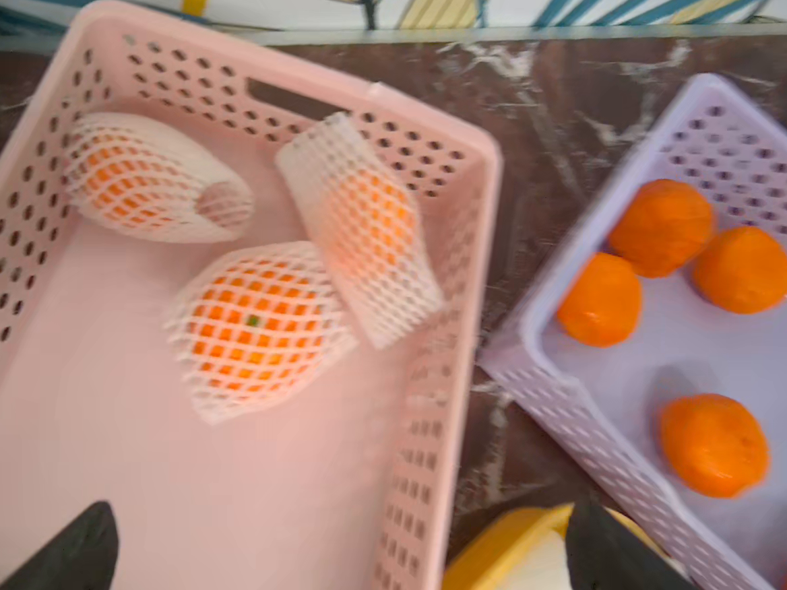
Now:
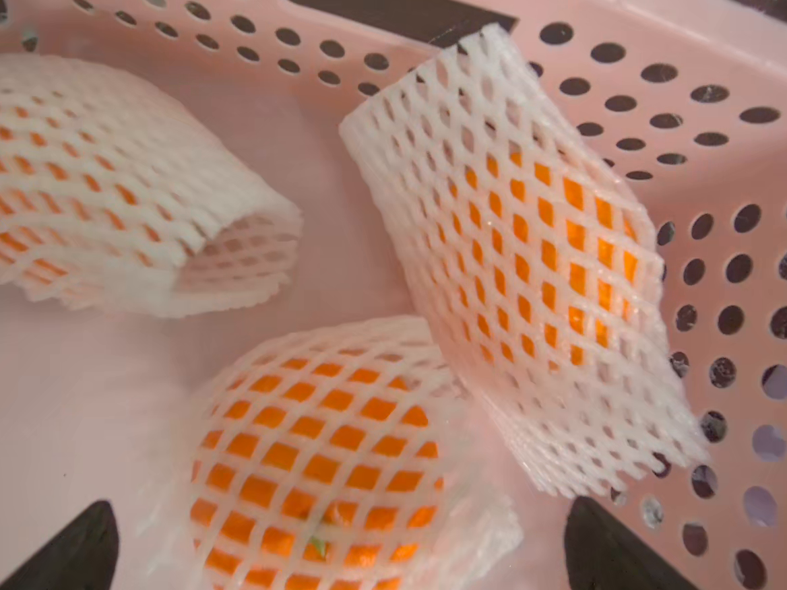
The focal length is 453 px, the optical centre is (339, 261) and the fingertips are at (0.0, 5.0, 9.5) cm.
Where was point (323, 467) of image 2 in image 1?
[263, 303]
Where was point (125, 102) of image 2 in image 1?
[174, 133]
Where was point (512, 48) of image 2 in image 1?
[348, 122]
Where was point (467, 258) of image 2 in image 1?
[332, 213]
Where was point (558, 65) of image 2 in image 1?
[373, 132]
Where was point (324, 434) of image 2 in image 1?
[263, 288]
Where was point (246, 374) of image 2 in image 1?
[221, 266]
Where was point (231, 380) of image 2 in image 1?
[213, 269]
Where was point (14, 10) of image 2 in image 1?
[112, 95]
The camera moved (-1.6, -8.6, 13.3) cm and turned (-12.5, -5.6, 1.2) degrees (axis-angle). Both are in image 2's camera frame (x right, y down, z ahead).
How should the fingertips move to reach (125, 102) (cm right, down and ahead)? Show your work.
In image 1: (174, 133)
Lens distortion: small
Corrected for the turn = (174, 133) rotated by (12.5, 5.6, -1.2) degrees = (207, 27)
Parallax in x = 207 - 125 = 82 px
Pixels from centre = 207 - 339 = -132 px
Depth = (focal length × move right - pixels from centre × move ahead) / parallax = (453 × (-1.6) - (-132) × 13.3) / 82 = (-724.8 - (-1755.6)) / 82 = 1030.8 / 82 = 12.6 cm
Right of the camera ≈ -6.0 cm
Down from the camera ≈ -4.2 cm
From the fingertips = (right, down, depth) - fingertips = (-6.0, -4.2, 12.6) - (0.0, 5.0, 9.5) = (-6.0, -9.2, 3.1) cm
Would the fingertips close on that exact spot? no
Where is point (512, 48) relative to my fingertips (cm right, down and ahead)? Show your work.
In image 1: (348, 122)
Lens distortion: small
Corrected for the turn = (348, 122) rotated by (12.5, 5.6, -1.2) degrees = (391, 2)
Parallax in x = 391 - 512 = -121 px
Pixels from centre = 391 - 339 = 52 px
Depth = (focal length × move right - pixels from centre × move ahead) / parallax = (453 × (-1.6) - 52 × 13.3) / (-121) = (-724.8 - 691.6) / (-121) = -1416.4 / (-121) = 11.7 cm
Right of the camera ≈ 4.5 cm
Down from the camera ≈ -5.2 cm
From the fingertips = (right, down, depth) - fingertips = (4.5, -5.2, 11.7) - (0.0, 5.0, 9.5) = (4.5, -10.2, 2.2) cm
Would the fingertips close on that exact spot? no
